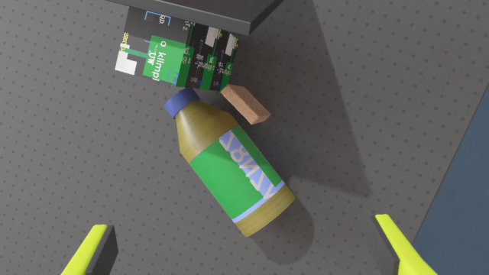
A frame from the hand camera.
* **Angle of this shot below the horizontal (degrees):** 78
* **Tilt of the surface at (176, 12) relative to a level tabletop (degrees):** 25
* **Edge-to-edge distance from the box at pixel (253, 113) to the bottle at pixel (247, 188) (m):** 0.013
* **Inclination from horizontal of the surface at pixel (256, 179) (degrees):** 36
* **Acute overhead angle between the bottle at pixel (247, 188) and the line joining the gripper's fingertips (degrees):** 53
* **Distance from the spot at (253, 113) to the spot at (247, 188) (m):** 0.062
